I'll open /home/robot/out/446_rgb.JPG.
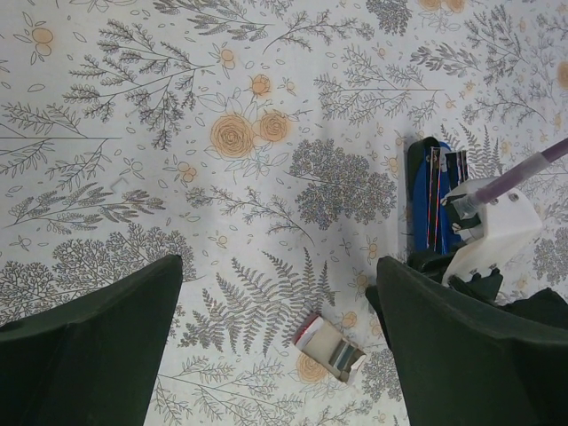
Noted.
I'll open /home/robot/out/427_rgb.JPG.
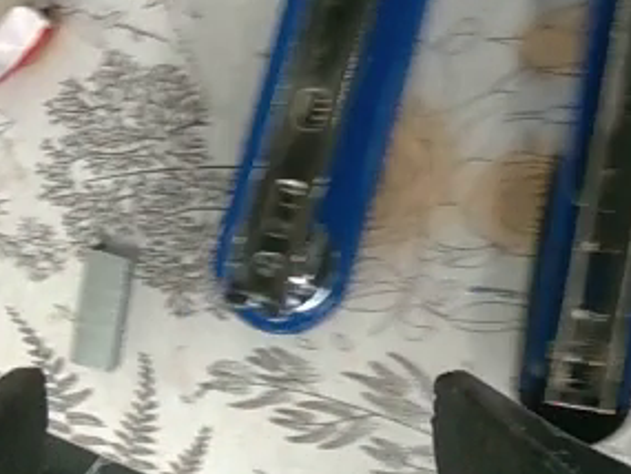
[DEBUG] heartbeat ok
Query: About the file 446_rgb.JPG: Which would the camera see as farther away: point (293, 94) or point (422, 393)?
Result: Point (293, 94), by depth.
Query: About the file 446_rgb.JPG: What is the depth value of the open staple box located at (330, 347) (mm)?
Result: Maybe 353 mm.
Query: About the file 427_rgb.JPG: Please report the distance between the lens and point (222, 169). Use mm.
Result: About 233 mm from the camera.
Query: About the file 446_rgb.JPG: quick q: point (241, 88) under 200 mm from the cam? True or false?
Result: false
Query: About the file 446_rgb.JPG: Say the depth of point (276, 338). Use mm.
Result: It's 333 mm away.
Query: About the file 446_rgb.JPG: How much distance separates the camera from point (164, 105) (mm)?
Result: That's 287 mm.
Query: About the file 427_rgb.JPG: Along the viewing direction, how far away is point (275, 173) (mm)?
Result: 199 mm or so.
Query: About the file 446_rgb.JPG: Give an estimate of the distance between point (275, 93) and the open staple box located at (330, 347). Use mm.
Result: About 257 mm, straight-line.
